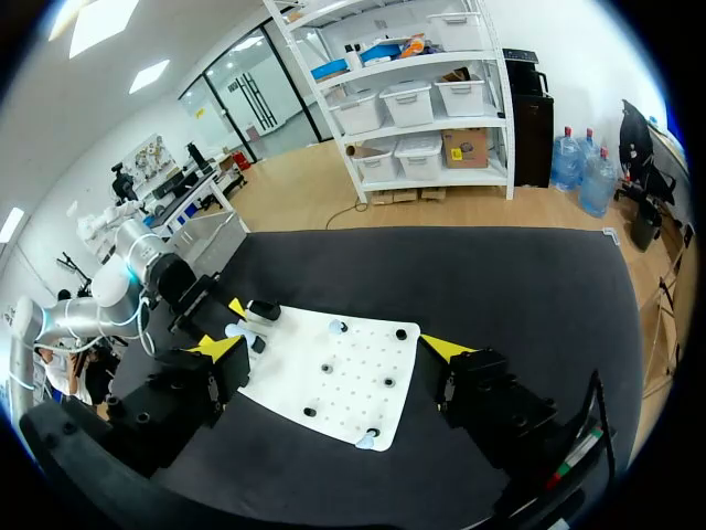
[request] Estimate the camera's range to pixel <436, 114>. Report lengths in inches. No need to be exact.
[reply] Maybe 46 in.
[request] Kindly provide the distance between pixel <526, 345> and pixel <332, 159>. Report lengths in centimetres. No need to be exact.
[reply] Roughly 288 cm in a straight line.
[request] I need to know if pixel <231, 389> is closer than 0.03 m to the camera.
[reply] no
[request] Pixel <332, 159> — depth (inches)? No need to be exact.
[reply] Maybe 108 in.
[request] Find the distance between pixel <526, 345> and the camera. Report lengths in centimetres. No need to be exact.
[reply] Estimated at 19 cm.
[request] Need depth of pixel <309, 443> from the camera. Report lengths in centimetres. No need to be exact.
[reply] 21 cm from the camera.
